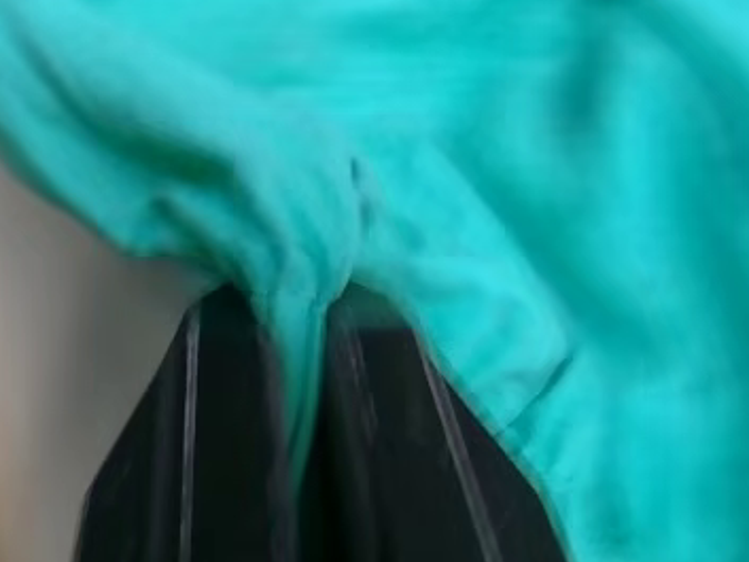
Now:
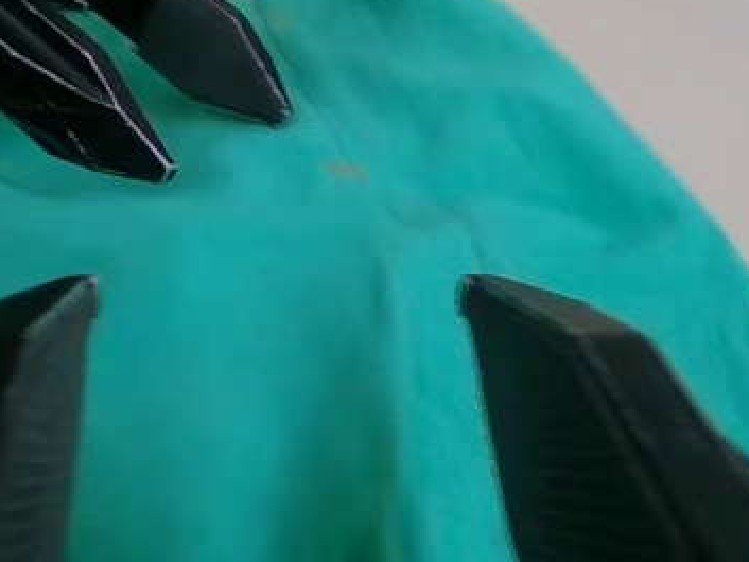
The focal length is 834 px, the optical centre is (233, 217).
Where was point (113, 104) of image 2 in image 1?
moved
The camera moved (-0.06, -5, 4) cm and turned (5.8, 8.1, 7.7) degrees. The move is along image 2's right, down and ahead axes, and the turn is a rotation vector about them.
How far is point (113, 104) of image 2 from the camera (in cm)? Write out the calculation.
Same point in image 1: it moved, so can't triangulate
Depth by eye ~ 17.5 cm
